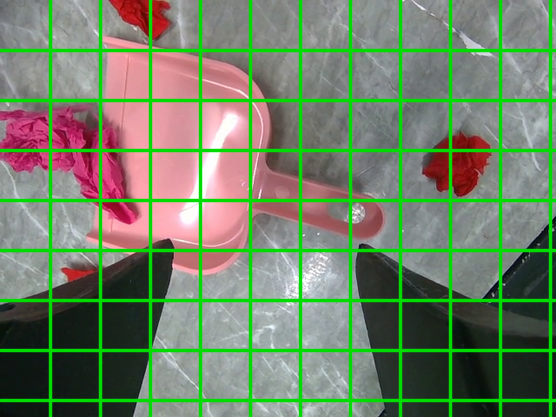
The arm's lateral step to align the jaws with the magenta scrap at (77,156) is 0.129 m to the left.
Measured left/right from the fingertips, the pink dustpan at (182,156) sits 0.063 m to the left.
